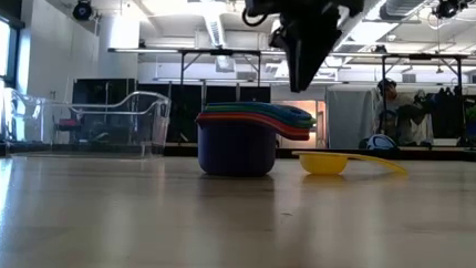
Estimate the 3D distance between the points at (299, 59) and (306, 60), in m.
0.008
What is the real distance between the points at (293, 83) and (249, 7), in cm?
10.8
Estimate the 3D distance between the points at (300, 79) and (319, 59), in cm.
3.2
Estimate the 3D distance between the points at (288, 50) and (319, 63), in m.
0.05
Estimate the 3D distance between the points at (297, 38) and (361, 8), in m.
0.09
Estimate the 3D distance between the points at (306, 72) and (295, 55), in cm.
4.2
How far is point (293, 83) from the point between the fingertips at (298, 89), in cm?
1.2
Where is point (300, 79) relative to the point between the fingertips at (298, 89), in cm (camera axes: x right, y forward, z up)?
0.1, -1.4, 1.1
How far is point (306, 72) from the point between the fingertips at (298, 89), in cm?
2.5
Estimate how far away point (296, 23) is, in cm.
40.9
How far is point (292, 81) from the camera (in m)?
0.45
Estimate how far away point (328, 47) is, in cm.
42.6
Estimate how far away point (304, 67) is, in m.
0.43
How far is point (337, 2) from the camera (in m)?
0.36
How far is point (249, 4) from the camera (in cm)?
44.0
